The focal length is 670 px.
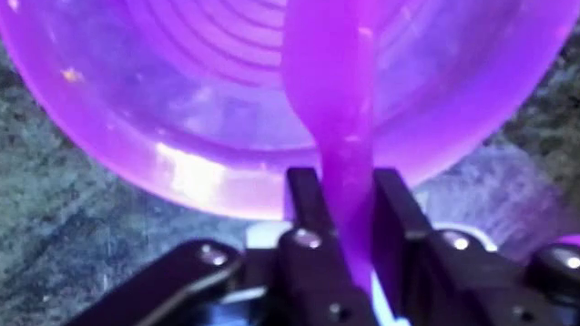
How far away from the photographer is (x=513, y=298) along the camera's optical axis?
0.349 ft

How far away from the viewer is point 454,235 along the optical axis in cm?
13.4

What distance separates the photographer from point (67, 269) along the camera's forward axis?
301mm

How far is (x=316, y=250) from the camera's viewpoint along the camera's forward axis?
0.413 feet

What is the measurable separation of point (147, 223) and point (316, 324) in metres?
0.21

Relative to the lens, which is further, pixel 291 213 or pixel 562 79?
pixel 562 79

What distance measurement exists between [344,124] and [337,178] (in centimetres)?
1.3

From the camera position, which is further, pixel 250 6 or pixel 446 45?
pixel 446 45

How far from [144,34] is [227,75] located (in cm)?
3.1

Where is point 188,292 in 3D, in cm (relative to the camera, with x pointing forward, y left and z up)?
(10.9, 1.7, -2.1)

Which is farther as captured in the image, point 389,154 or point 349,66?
point 389,154

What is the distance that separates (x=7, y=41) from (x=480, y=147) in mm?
215

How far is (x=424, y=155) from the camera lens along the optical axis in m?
0.24

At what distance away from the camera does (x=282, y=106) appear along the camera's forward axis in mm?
235

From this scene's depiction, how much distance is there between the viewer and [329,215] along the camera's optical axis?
14.4cm

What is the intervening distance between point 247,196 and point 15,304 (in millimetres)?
144

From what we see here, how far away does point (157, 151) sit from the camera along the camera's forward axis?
0.22 m

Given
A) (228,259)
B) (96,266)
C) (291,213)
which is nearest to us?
(228,259)

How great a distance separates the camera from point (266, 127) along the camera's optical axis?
237 mm

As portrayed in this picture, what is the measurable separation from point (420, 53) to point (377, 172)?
0.283 ft

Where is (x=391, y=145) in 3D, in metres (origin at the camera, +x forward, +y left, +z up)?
(0.243, -0.035, 0.006)

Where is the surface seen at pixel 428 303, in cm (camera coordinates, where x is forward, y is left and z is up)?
(12.7, -2.5, -2.6)

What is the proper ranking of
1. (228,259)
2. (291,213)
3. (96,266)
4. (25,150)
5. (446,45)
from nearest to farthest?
(228,259), (291,213), (446,45), (25,150), (96,266)
